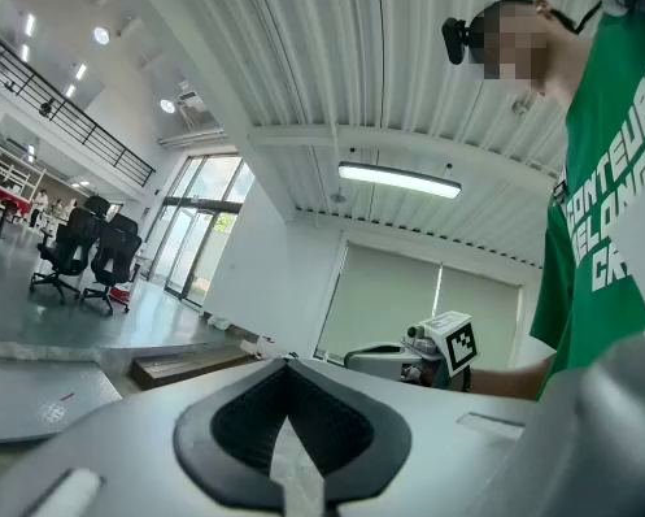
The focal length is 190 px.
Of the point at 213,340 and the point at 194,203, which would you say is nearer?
the point at 213,340

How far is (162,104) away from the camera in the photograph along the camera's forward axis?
363.9cm

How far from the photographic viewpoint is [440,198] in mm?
2316

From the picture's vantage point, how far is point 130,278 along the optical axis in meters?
1.69

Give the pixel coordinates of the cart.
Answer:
[20, 398]

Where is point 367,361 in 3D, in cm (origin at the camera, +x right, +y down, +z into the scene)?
(6.5, 13.8, 24.9)

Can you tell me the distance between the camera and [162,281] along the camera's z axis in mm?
4137

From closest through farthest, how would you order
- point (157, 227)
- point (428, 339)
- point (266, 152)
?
point (428, 339), point (266, 152), point (157, 227)

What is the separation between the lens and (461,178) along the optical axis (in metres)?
1.85

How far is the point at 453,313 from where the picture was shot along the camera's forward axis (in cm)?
29.0

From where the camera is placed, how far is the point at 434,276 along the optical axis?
3294 mm

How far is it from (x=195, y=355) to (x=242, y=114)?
2.72m

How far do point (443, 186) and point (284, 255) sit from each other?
2661mm

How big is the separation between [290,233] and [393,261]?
6.382ft

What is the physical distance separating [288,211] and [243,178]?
228.9cm

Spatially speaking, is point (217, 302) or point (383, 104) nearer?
point (383, 104)

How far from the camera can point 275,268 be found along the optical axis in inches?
137.02

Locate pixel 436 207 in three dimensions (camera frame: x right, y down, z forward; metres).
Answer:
(1.544, -0.682, 2.502)
